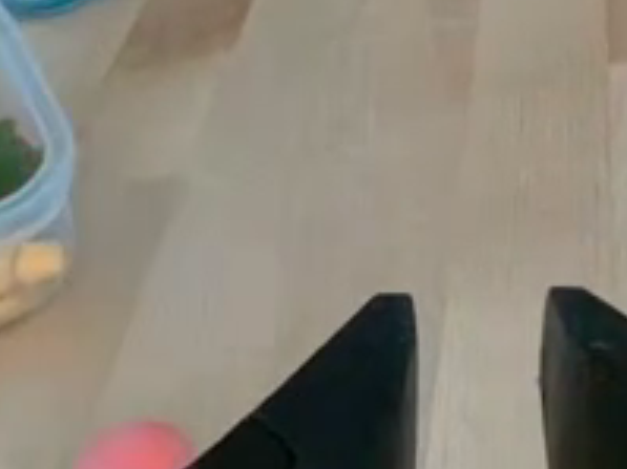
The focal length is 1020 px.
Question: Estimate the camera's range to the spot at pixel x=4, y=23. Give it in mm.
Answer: It's roughly 346 millimetres from the lens.

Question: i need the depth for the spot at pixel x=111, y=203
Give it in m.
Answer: The camera is 0.346 metres from the spot at pixel x=111, y=203.

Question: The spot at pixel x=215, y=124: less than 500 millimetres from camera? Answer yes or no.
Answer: Yes

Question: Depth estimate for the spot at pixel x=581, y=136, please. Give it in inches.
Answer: The depth is 12.9 inches.

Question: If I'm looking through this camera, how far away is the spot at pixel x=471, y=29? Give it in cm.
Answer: Maybe 37.5 centimetres.

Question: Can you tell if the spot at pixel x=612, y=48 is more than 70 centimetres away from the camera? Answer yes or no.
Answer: No

